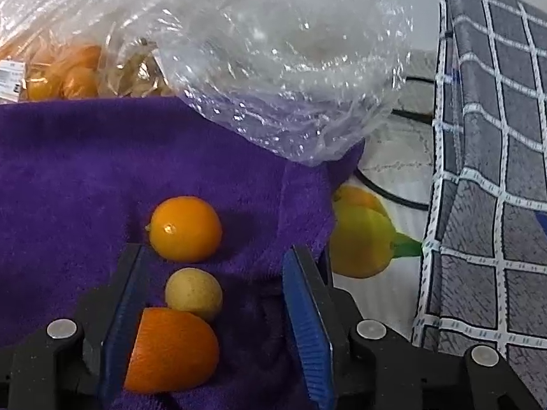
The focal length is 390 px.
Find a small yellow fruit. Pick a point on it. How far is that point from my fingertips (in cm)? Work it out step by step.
Where the fingertips would meet: pixel (219, 263), depth ~ 12.9 cm
Small yellow fruit: pixel (192, 292), depth ~ 15.3 cm
Forward = object depth - fingertip depth = 15.3 - 12.9 = 2.4 cm
Right of the fingertips ~ -1.1 cm
Down from the fingertips ~ 2.0 cm
Total distance = sqrt(forward**2 + right**2 + down**2) = sqrt(2.4**2 + (-1.1)**2 + 2.0**2) = 3.3 cm
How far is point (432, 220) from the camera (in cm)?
17.5
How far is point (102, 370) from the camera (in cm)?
6.7
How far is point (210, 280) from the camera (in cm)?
16.0
